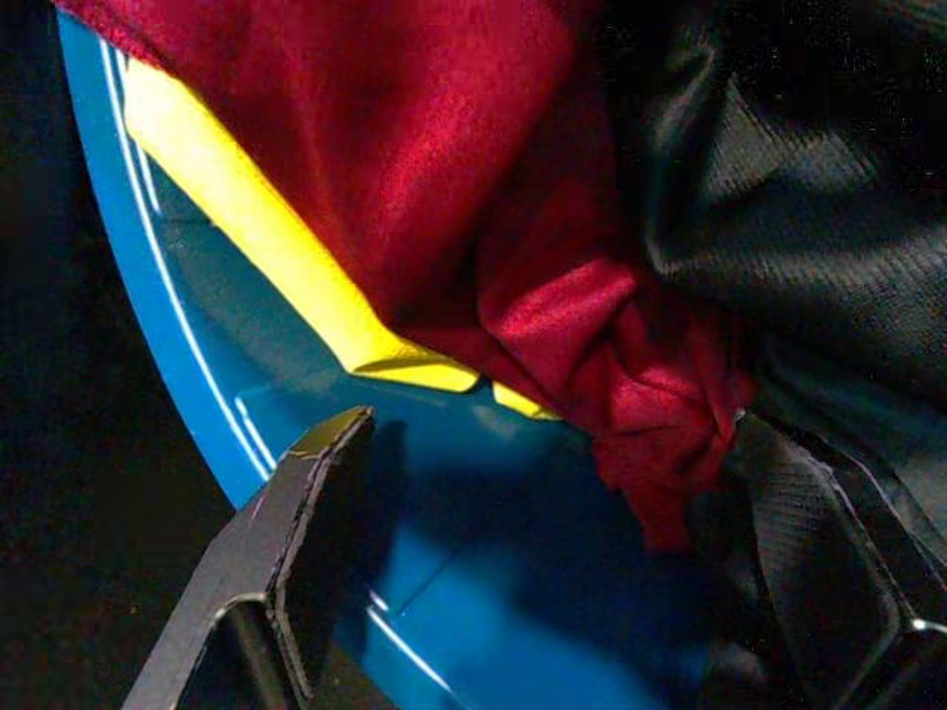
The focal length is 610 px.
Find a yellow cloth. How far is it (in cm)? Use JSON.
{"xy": [169, 122], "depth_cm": 11.4}
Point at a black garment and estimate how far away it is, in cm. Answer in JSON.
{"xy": [780, 122], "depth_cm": 8.5}
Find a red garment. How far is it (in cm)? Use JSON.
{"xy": [432, 133], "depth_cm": 8.2}
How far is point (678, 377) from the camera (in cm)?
13.3
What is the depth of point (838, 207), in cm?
8.7
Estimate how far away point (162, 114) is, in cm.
11.3
